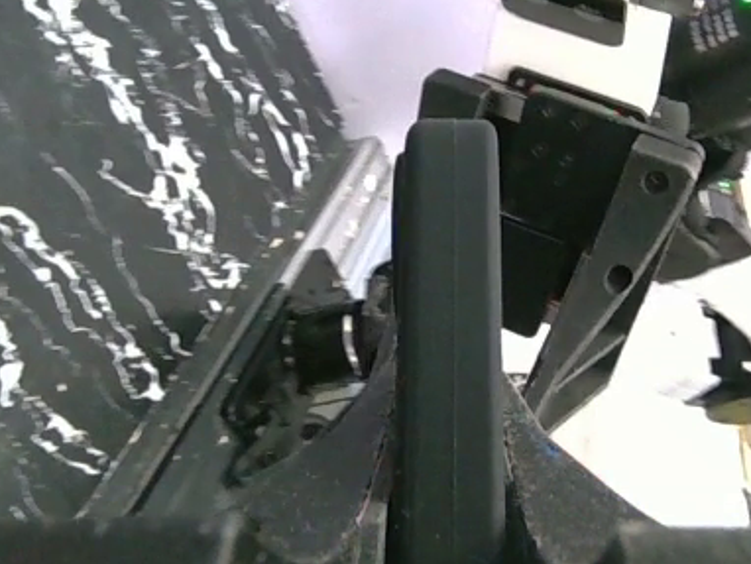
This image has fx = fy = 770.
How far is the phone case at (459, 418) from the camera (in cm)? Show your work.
Actual span: about 1.2 cm
Opposite edges: (394, 418), (500, 418)
Apparent span = 500 - 394 = 106 px
Depth = focal length * actual span / apparent span = 770 * 1.2 / 106 = 8.7 cm
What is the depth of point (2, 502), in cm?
35.4
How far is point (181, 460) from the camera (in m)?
0.471
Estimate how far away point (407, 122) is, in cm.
77.8
